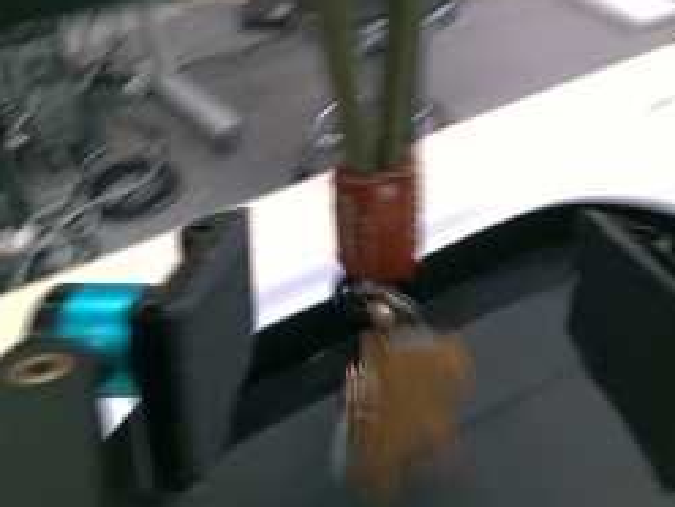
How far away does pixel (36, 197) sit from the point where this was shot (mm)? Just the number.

1435

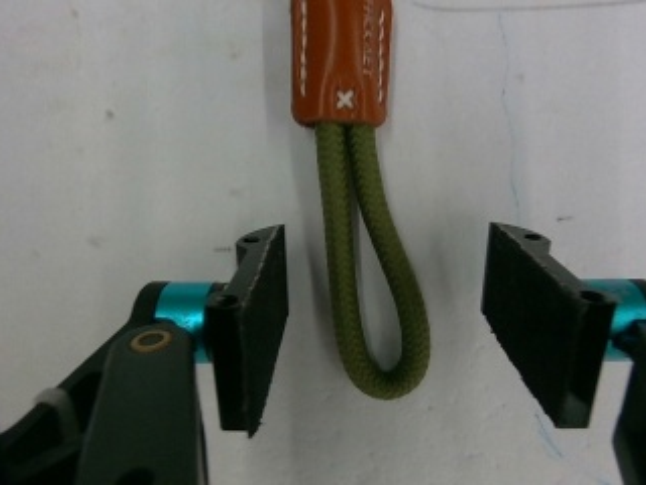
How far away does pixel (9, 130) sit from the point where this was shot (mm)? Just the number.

116

